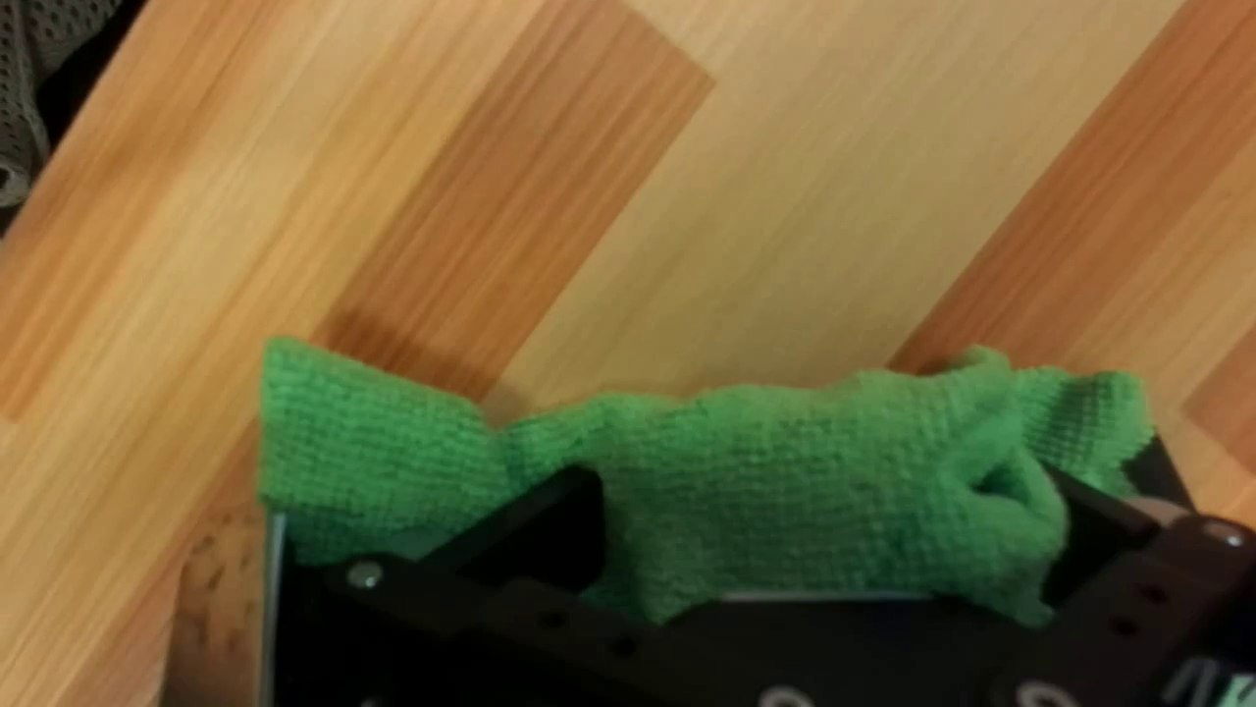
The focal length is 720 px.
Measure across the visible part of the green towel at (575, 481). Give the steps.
Real span ≈ 15.9 cm
Endpoints: (259, 477), (1134, 490)
Span in pixels = √((1134 − 259)² + (490 − 477)²) = 875 px
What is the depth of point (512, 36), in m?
0.117
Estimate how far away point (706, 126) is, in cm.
12.4
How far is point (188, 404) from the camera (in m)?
0.127
